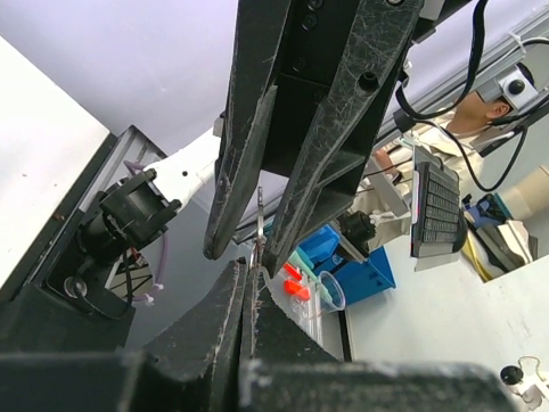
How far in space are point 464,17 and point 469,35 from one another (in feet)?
0.105

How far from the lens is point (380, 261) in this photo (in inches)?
111.95

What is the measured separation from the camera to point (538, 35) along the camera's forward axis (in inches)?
27.18

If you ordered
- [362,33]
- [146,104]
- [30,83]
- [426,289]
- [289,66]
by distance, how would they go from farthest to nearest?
[426,289] > [146,104] > [30,83] > [289,66] > [362,33]

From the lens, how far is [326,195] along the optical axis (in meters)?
0.211

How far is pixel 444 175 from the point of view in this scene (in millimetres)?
788

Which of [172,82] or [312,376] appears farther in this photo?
[172,82]

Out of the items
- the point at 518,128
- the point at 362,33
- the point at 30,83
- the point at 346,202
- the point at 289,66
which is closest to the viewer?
the point at 362,33

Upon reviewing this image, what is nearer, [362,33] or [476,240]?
[362,33]

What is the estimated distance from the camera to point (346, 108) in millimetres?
169

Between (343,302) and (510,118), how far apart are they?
0.580 metres

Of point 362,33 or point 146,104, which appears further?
point 146,104

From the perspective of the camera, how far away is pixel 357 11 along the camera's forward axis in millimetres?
168

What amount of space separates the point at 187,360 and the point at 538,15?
79.8 centimetres

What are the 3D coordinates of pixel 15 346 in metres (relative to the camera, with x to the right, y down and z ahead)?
(-0.269, 0.146, 0.448)

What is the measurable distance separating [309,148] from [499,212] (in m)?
3.000

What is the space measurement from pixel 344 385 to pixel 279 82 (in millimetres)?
177

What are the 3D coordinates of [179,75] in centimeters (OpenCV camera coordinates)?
(-16.5, -22.6, 78.0)

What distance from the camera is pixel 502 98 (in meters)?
0.738

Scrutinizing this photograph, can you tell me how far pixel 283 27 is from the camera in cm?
17.1

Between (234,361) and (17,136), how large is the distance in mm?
642

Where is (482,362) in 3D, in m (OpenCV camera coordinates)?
(1.043, 0.786, 2.233)

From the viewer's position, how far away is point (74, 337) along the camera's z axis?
1.660 ft
